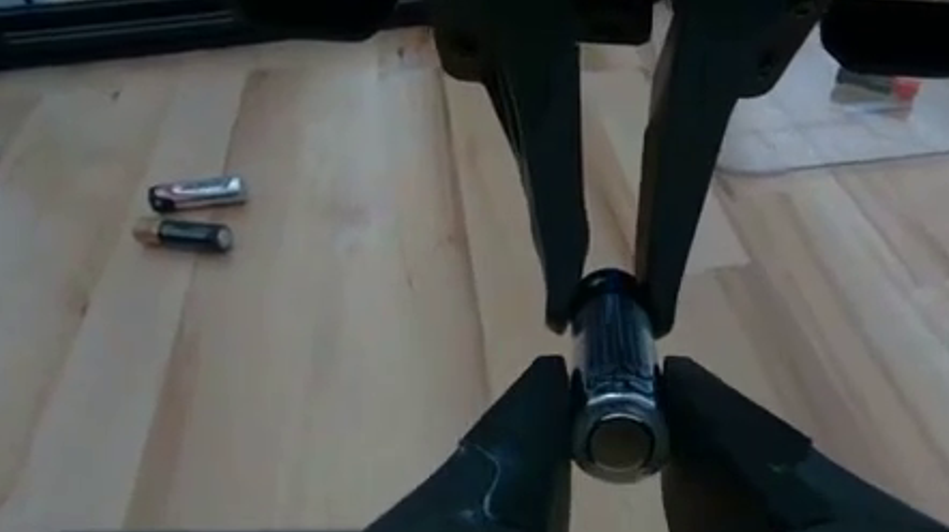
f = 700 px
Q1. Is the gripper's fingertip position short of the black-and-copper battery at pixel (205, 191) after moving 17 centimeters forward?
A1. yes

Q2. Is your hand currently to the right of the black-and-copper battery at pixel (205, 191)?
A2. yes

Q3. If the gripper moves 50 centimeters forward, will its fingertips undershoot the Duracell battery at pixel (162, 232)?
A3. no

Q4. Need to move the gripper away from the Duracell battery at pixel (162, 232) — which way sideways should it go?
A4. right

